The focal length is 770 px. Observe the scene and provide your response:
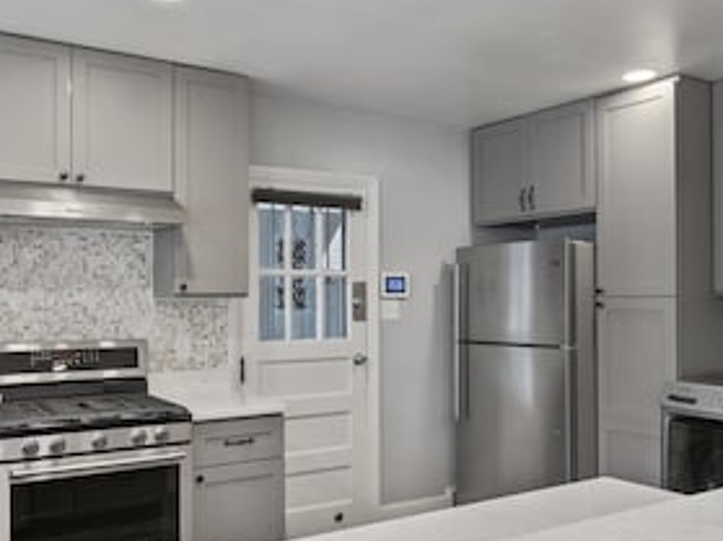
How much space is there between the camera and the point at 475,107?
4.09 meters

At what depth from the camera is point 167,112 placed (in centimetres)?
323

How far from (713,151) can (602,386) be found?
3.89ft

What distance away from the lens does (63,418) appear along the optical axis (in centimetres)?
265

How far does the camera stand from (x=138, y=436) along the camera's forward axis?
2781 mm

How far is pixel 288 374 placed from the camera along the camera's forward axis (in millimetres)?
3870

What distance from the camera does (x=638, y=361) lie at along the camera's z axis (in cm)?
355

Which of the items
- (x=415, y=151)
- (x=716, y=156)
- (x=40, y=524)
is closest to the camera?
(x=40, y=524)

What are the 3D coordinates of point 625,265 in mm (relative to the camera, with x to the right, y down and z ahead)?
(1206, -17, 3624)

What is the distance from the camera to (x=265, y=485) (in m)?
3.14

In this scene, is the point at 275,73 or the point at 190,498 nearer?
the point at 190,498

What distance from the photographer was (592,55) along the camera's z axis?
3.22m

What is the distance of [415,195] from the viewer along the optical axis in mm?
4354

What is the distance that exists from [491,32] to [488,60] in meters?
0.35

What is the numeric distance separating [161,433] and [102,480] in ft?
0.90

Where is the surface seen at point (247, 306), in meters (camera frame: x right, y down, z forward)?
(-0.57, 0.18, 3.73)

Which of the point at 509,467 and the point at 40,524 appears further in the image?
the point at 509,467

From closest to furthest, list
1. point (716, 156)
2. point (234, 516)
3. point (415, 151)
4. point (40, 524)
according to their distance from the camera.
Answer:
point (40, 524) → point (234, 516) → point (716, 156) → point (415, 151)

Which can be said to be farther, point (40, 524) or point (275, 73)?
point (275, 73)

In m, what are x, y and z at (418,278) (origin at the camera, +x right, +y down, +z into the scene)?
(0.31, 0.05, 4.35)

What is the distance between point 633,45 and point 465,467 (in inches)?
90.3

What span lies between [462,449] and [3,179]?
2700 millimetres

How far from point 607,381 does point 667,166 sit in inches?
39.9
